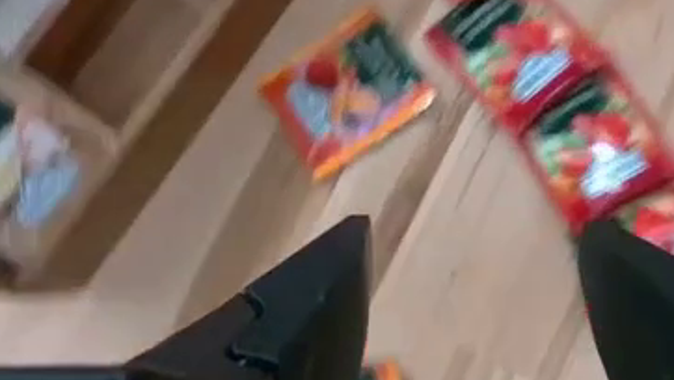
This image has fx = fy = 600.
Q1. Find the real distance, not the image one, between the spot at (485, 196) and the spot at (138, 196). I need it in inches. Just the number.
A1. 6.9

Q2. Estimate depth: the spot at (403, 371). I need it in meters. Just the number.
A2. 0.299

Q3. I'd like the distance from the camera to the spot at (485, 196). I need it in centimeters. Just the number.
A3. 29.9

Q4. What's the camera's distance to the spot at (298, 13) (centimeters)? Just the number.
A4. 33.2

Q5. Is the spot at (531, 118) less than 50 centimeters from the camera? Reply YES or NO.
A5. YES.

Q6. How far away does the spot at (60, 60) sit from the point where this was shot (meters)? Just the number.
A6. 0.327

